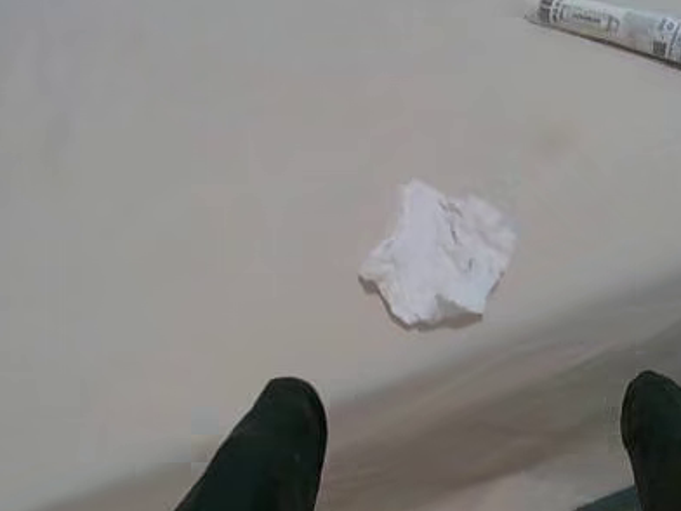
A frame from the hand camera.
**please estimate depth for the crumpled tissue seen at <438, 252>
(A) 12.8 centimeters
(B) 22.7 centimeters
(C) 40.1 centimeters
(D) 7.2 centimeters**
C

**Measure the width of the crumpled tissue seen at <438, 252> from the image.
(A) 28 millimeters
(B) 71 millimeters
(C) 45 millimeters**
B

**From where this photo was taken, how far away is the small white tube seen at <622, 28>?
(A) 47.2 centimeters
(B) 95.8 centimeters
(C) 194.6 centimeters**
A

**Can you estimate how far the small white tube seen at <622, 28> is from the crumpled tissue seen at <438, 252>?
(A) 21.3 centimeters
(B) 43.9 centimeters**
A

